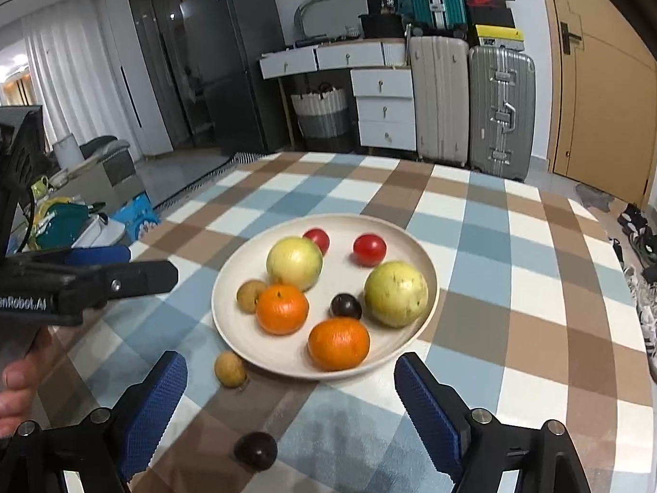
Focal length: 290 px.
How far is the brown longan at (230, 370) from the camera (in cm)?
20.8
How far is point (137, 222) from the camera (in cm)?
126.0
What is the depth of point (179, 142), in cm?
317.6
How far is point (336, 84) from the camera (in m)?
1.938
